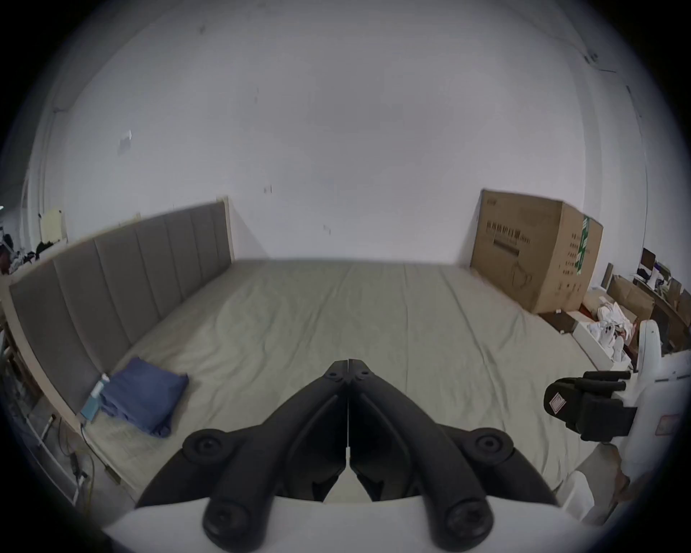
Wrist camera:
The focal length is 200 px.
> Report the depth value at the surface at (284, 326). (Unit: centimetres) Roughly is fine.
around 58 centimetres
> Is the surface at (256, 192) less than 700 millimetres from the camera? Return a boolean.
false
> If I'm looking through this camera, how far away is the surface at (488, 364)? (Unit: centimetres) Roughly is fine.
around 43 centimetres
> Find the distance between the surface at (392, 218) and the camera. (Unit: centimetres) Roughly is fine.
around 108 centimetres
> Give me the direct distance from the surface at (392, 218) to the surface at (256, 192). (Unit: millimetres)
around 774 millimetres
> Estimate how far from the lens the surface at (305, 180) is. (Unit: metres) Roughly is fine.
around 1.00 metres
